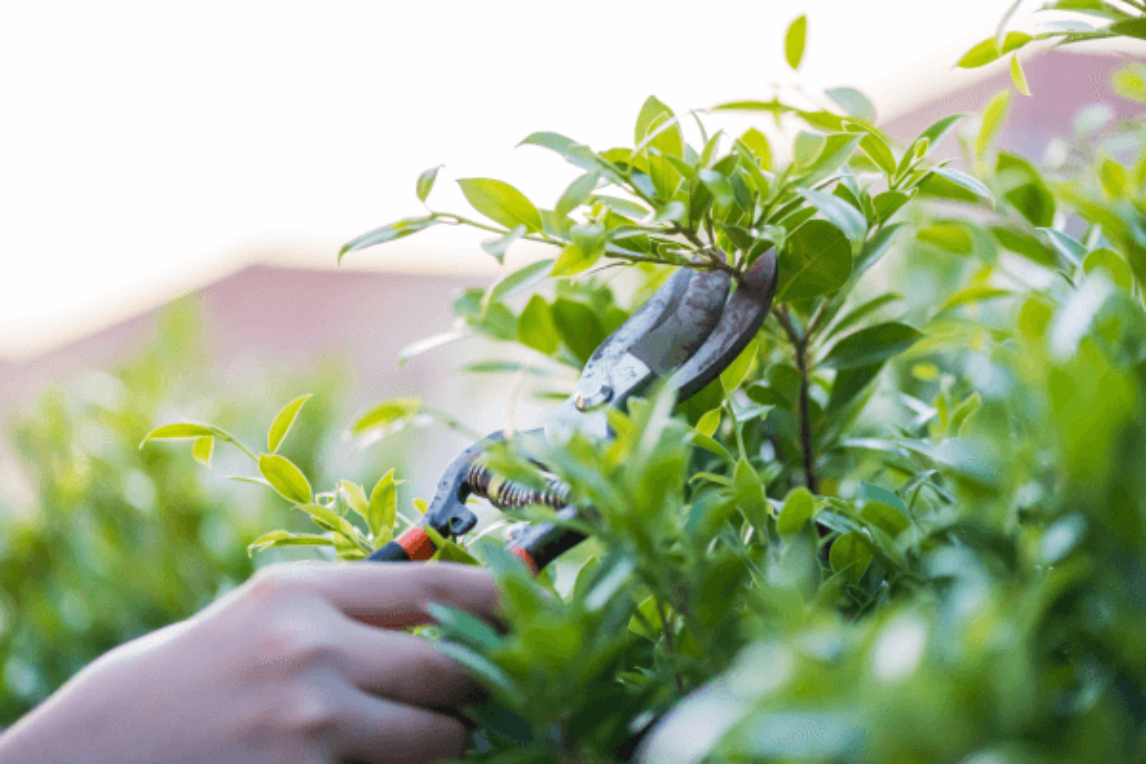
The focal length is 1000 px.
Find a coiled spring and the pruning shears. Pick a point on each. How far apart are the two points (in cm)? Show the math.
Coiled spring: pixel (514, 489), depth ≈ 28.1 cm
Pruning shears: pixel (606, 381), depth ≈ 29.4 cm
Difference across the image ≈ 4.0 cm
Depth difference = 29.4 − 28.1 = 1.3 cm
Total distance = √(difference across the image² + depth difference²) = √(4.0² + 1.3²) = 4.2 cm
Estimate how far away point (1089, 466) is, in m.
0.168
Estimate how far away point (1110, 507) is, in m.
0.171
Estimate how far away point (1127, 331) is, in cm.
18.8
